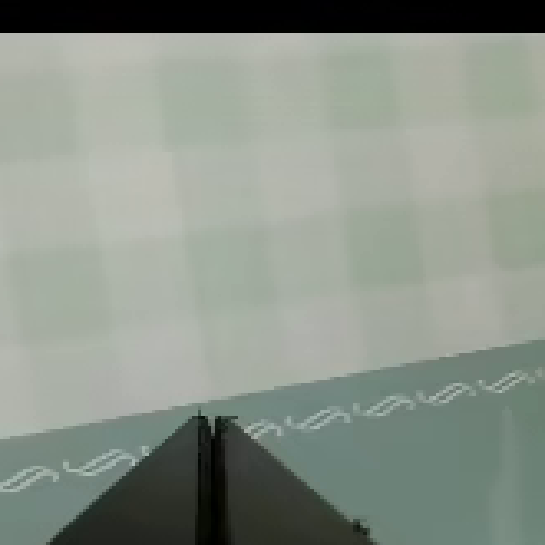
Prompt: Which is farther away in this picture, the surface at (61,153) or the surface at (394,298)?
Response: surface at (394,298)

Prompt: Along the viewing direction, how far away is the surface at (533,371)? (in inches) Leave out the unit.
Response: 17

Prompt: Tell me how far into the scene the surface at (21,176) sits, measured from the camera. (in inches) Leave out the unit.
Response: 13

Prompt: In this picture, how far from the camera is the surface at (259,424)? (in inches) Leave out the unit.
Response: 14

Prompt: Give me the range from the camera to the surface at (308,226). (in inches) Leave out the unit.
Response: 15

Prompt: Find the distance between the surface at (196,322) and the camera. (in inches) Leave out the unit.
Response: 14

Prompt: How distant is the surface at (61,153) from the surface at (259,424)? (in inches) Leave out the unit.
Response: 6

